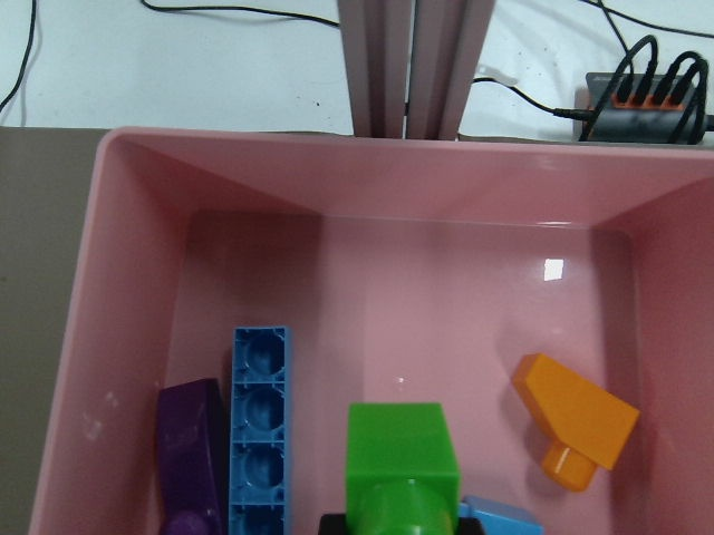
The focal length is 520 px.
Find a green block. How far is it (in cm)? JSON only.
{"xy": [402, 455], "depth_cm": 14.2}
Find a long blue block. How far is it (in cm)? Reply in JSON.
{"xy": [260, 436], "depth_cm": 29.8}
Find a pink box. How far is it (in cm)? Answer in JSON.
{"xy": [119, 368], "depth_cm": 28.5}
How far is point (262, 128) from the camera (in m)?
0.49
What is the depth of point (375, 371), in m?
0.33
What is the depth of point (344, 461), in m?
0.32
